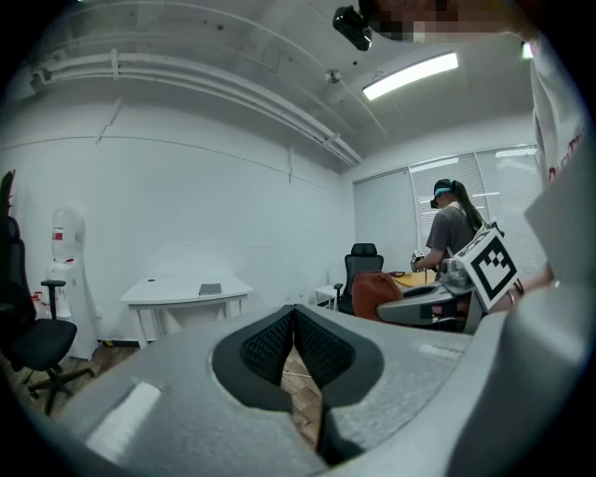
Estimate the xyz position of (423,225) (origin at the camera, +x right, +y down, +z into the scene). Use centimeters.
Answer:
(195.7, -16.5, 174.5)

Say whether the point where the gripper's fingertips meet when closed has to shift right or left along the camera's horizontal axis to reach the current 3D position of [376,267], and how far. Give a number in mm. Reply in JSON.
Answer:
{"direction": "right", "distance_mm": 1062}

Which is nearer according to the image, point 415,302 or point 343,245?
point 415,302

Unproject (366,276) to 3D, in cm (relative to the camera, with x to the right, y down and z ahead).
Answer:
(11.3, 6.5, 21.1)

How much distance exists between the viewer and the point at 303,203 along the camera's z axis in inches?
86.44

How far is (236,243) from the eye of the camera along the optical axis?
59.33 inches

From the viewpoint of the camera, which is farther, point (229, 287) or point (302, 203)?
point (302, 203)

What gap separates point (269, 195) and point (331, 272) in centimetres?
173.4

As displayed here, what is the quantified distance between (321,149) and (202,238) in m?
2.739

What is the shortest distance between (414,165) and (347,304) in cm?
243.4

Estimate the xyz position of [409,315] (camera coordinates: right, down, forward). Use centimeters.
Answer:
(14.7, 10.4, 14.1)

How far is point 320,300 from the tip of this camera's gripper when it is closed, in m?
2.488

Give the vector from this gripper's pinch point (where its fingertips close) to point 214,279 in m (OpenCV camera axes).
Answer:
(-0.807, 0.360, 1.115)

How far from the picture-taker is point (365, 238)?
2.480 metres

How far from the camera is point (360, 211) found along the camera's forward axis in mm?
2571

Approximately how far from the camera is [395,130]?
200.3 centimetres

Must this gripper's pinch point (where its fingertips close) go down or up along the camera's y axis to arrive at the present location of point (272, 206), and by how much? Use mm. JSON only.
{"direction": "up", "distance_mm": 459}

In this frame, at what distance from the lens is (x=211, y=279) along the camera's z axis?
1.223 m

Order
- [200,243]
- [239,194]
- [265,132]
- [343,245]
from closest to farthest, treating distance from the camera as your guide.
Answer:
[200,243] < [239,194] < [265,132] < [343,245]

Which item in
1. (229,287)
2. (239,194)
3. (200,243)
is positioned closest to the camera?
(229,287)

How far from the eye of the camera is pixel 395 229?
2091 mm

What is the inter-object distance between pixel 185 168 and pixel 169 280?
3.749 ft

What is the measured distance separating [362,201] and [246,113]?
2518mm

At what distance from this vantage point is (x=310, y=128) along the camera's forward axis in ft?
5.787

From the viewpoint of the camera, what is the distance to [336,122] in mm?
2415

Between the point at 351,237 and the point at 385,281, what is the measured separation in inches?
104.08

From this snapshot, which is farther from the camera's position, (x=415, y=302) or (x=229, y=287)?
(x=229, y=287)
